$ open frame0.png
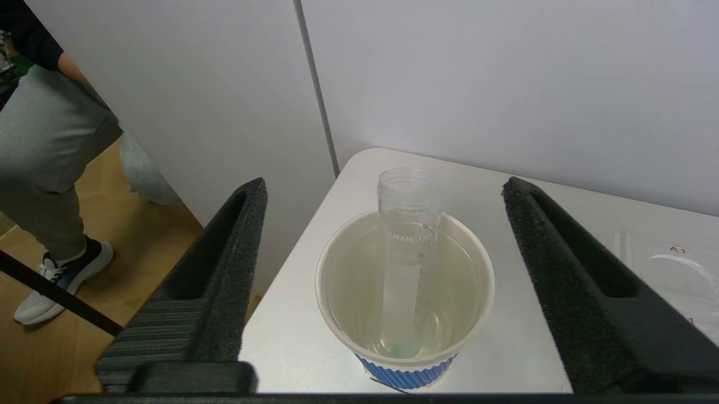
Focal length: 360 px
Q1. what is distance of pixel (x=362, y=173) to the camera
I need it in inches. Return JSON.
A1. {"value_in": 13.7}

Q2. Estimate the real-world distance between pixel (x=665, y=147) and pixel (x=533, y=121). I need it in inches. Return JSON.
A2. {"value_in": 3.5}

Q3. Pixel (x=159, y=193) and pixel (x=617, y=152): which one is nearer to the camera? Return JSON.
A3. {"value": "pixel (x=617, y=152)"}

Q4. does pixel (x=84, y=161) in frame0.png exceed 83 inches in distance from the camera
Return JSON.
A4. {"value": false}

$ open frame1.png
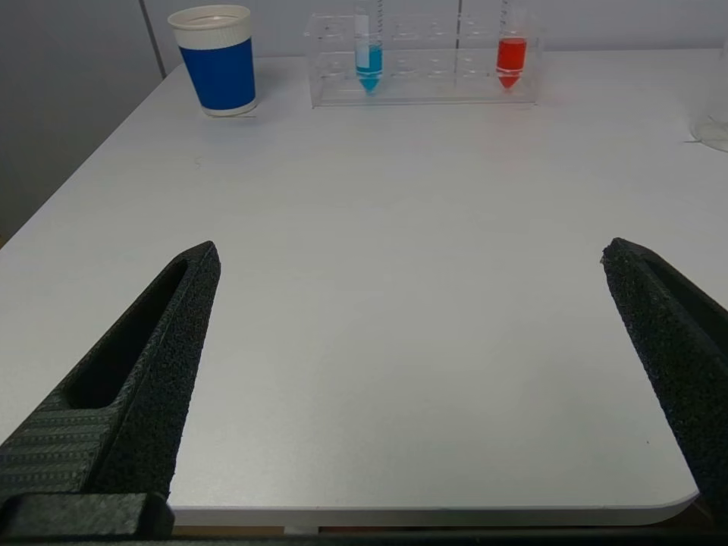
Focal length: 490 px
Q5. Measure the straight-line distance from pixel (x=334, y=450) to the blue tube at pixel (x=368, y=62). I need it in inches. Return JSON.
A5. {"value_in": 16.6}

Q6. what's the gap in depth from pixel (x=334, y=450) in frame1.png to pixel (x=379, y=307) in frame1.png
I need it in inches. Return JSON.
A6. {"value_in": 2.7}

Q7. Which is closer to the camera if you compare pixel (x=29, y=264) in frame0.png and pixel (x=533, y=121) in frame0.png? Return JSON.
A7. {"value": "pixel (x=533, y=121) in frame0.png"}

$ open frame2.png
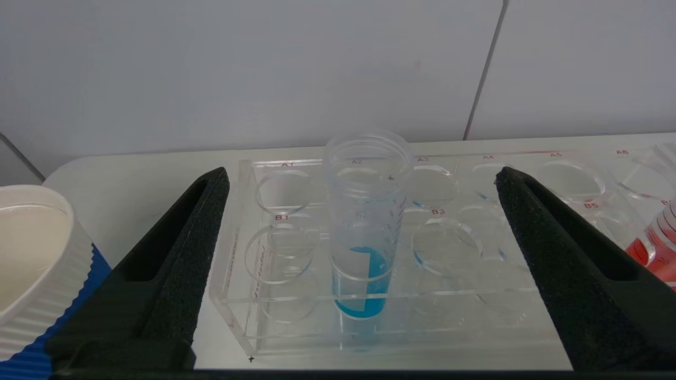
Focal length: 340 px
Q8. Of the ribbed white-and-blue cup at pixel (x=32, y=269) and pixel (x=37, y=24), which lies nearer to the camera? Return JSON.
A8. {"value": "ribbed white-and-blue cup at pixel (x=32, y=269)"}

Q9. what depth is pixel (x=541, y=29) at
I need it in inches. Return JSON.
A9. {"value_in": 10.0}

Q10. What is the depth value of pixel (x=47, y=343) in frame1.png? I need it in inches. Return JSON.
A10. {"value_in": 11.8}

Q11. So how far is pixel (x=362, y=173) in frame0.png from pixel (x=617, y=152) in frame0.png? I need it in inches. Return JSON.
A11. {"value_in": 8.1}

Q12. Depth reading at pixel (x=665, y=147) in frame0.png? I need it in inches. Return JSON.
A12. {"value_in": 10.0}

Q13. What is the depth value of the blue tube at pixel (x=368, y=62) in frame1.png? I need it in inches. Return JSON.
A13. {"value_in": 20.5}

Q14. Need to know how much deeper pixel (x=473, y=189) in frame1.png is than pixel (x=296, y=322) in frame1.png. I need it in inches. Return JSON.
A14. {"value_in": 3.9}

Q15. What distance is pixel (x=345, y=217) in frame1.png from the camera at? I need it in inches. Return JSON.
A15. {"value_in": 14.9}

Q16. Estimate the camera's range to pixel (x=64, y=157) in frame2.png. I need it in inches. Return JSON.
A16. {"value_in": 12.5}

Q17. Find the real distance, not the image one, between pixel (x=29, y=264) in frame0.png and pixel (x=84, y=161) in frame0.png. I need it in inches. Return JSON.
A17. {"value_in": 27.9}

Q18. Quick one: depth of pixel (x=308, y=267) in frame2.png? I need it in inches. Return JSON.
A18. {"value_in": 8.7}

